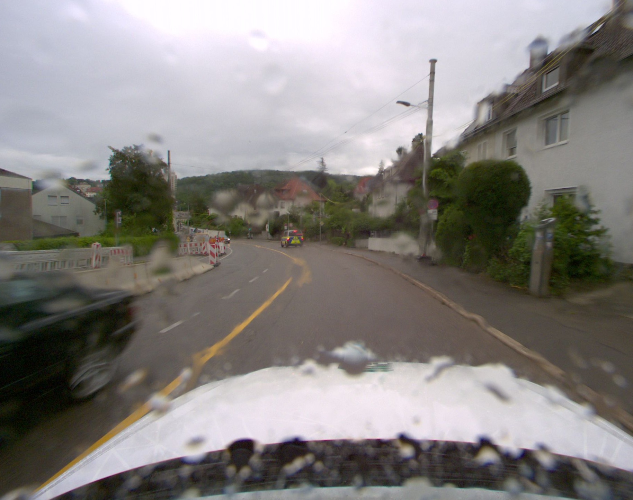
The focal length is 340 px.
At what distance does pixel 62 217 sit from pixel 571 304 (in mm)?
61411

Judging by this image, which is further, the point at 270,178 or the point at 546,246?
the point at 270,178

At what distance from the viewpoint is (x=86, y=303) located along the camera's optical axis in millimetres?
4323

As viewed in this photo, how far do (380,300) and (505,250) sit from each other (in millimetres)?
4538

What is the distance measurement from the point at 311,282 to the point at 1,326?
8.58 metres

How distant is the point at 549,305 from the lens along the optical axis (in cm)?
591

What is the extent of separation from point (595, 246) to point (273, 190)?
74470mm

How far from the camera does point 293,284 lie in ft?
35.6

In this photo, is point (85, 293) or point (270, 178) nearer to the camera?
point (85, 293)

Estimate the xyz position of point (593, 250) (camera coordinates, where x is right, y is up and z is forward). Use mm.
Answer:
(7186, -15, 7844)

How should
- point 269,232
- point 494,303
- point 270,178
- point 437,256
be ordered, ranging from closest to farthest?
point 494,303, point 437,256, point 270,178, point 269,232

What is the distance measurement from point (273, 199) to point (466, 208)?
6829cm

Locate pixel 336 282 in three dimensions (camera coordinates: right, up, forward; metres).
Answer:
(0.69, -1.01, 10.57)

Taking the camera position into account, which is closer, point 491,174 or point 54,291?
point 54,291

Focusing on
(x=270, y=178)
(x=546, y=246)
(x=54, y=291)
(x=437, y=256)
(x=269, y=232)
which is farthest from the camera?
(x=269, y=232)

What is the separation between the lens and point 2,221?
2739 centimetres

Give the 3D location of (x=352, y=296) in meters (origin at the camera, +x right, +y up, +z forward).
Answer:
(0.93, -1.13, 8.25)

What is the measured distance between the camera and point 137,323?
4365mm

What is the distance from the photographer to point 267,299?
828cm

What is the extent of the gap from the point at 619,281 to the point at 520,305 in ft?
13.9

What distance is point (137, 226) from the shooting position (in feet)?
96.8

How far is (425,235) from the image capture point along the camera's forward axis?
15746 millimetres

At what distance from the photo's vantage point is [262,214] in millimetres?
82000
